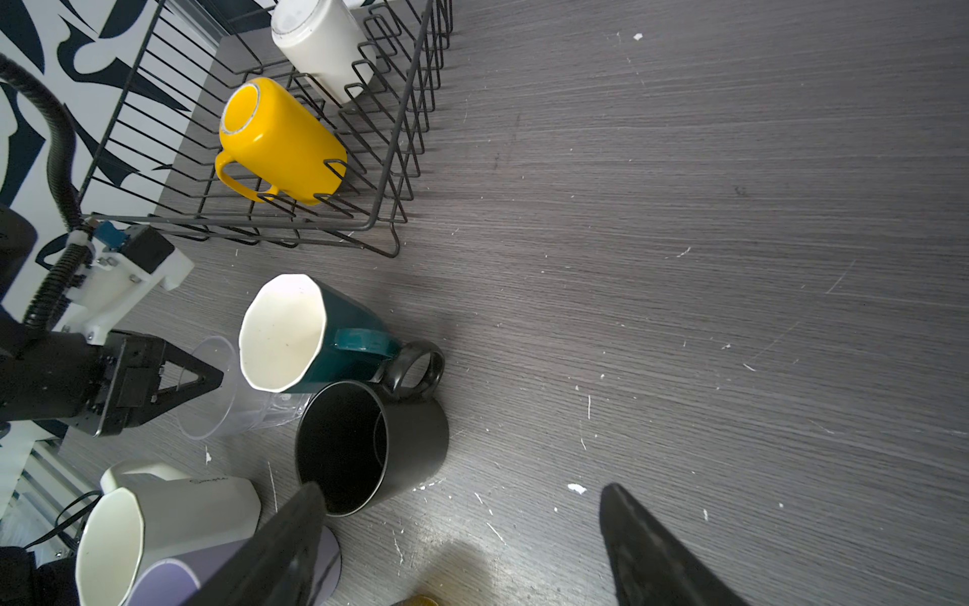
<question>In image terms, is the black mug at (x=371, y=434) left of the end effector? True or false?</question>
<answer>True.</answer>
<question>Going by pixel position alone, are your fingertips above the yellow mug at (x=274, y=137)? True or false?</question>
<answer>False.</answer>
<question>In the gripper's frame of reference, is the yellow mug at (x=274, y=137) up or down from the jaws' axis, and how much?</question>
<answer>7.7 centimetres up.</answer>
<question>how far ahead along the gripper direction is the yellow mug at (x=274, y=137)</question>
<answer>27.6 centimetres.</answer>
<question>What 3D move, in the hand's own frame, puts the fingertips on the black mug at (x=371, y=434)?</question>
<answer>8.8 centimetres to the left, 14.7 centimetres down and 16.4 centimetres forward.</answer>
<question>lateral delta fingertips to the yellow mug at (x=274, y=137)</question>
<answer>17.8 centimetres to the left.</answer>
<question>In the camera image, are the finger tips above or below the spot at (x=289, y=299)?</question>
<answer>Below.</answer>
